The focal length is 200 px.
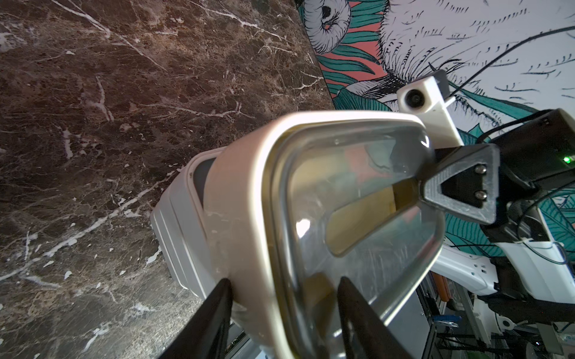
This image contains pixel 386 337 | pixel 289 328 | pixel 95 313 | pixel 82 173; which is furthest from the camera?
pixel 82 173

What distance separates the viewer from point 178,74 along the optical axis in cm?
39.3

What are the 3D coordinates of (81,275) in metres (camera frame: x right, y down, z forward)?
(-0.254, 0.120, 0.254)

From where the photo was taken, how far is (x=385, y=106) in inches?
26.38

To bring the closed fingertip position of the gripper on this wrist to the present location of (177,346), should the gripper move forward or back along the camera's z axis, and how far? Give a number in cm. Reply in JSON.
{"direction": "back", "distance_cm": 3.5}

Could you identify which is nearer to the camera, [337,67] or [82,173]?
[82,173]

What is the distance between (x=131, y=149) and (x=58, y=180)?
0.293 feet

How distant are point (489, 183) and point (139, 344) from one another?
431 millimetres

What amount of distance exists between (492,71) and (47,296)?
2.926 ft

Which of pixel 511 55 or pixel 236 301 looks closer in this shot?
pixel 236 301

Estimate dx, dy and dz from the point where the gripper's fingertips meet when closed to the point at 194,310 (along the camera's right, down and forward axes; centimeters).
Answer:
(-13.9, 15.2, 22.3)

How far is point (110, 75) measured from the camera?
32.3 cm

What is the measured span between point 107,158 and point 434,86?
1.382 ft

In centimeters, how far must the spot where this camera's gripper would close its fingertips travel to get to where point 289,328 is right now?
1.5

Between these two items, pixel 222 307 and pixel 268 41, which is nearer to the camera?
pixel 222 307

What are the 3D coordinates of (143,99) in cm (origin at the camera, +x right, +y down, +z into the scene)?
(-23.7, -11.9, 34.4)

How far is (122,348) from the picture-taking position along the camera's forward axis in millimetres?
262

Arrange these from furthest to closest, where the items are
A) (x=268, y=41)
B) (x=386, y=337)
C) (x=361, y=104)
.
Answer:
1. (x=361, y=104)
2. (x=268, y=41)
3. (x=386, y=337)

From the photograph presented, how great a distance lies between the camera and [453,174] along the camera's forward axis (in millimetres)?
165

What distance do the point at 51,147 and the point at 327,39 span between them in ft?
2.62

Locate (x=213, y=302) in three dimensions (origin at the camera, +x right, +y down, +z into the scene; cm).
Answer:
(-2.6, 4.6, 7.8)

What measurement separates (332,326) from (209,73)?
1.550 feet

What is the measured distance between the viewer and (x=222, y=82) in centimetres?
45.1

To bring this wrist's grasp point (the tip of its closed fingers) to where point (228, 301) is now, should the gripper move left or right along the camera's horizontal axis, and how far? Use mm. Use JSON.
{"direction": "left", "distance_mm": 24}

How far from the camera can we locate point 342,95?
762mm

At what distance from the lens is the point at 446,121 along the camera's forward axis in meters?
0.20

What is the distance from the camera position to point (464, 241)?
2.022 feet
